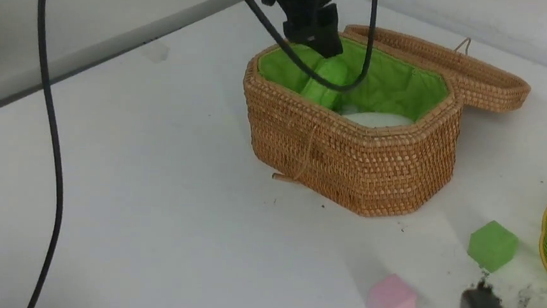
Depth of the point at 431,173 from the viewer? 67.0 centimetres.
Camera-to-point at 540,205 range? 67.4 centimetres.
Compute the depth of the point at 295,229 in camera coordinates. 69.1 centimetres.
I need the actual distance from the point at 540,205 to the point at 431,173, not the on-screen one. 14.1 centimetres.
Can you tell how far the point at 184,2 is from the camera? 128.0 centimetres.
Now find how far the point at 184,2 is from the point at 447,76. 73.3 centimetres.
